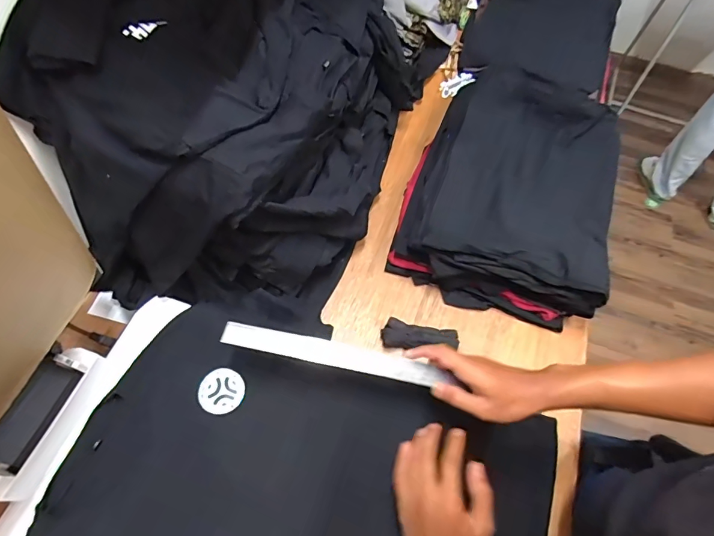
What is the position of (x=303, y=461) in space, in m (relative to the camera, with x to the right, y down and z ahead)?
(-0.086, 0.314, 0.672)

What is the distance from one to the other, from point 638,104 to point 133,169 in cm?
244.7

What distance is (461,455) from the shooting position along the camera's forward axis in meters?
0.475

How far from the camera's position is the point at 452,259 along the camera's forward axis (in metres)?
0.702

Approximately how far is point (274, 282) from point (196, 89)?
0.312 m

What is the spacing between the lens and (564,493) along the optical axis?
0.621m

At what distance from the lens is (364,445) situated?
0.707 metres

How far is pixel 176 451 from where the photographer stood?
2.003 feet

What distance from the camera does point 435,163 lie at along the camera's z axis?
32.38 inches

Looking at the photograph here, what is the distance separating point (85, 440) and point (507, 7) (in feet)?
4.260

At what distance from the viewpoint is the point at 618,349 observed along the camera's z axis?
1.568 m

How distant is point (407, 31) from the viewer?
937 mm

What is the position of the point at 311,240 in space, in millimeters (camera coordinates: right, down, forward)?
(-75, -46, 683)

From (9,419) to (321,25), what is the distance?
0.714 metres

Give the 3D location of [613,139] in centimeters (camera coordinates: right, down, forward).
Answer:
(52.6, -26.4, 84.7)

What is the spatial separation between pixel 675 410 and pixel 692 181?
211.9cm

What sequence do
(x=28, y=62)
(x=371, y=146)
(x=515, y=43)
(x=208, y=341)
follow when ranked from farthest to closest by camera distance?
(x=515, y=43) > (x=371, y=146) > (x=208, y=341) > (x=28, y=62)

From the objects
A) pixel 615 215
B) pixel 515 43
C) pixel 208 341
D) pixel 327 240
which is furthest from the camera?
pixel 615 215

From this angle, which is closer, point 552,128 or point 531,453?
point 531,453

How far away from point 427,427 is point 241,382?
0.257 metres

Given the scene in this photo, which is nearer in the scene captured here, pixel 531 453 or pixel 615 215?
pixel 531 453

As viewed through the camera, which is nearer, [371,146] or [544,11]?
[371,146]

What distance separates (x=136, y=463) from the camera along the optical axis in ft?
1.877
